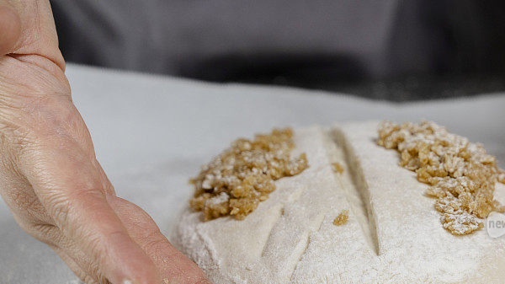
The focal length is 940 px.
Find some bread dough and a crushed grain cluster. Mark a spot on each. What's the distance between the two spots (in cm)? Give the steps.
Bread dough: pixel (372, 267), depth ≈ 48.9 cm
Crushed grain cluster: pixel (448, 172), depth ≈ 53.5 cm
Gap in the image plane ≈ 6.9 cm
Depth gap = 53.5 - 48.9 = 4.6 cm
Straight-line distance = √(gap in the image plane² + depth gap²) = √(6.9² + 4.6²) = 8.3 cm
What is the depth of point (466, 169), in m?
0.535
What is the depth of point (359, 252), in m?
0.495
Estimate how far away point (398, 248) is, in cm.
49.5
